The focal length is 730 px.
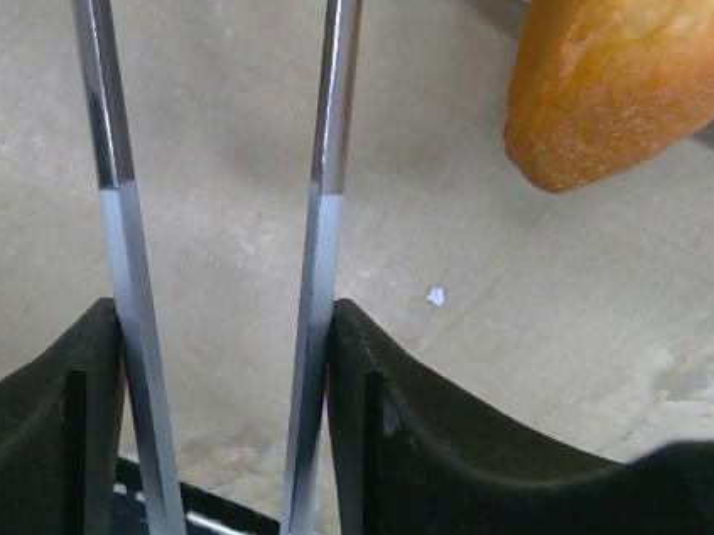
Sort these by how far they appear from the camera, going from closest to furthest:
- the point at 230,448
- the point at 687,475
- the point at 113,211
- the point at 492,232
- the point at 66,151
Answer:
the point at 687,475, the point at 113,211, the point at 66,151, the point at 492,232, the point at 230,448

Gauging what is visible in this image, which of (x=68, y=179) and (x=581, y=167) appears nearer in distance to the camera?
(x=581, y=167)

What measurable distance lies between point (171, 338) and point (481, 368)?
9.5cm

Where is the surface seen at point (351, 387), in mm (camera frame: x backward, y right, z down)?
(-120, -1, 19)

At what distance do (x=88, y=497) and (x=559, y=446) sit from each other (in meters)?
0.06

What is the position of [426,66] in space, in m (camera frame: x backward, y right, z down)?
(-0.192, 0.017, -0.052)

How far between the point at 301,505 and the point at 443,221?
8.8 centimetres

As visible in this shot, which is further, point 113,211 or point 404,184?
point 404,184

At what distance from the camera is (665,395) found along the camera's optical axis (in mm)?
241

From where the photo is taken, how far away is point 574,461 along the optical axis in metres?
0.08

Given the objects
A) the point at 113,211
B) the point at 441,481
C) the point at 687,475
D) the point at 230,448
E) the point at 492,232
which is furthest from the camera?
the point at 230,448

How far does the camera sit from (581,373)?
235mm

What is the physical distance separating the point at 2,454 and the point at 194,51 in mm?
138

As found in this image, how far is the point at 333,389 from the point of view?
0.464 ft

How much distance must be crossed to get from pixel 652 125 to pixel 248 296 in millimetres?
116

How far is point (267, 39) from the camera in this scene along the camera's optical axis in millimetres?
184

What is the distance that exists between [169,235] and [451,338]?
89 mm

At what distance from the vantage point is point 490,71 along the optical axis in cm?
19.4

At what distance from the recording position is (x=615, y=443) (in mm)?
247

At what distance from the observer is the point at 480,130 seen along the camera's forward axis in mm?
200

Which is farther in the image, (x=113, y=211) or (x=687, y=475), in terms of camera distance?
(x=113, y=211)

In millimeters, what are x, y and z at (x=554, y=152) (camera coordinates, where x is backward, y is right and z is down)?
(-152, 38, -23)

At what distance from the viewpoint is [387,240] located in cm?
21.1
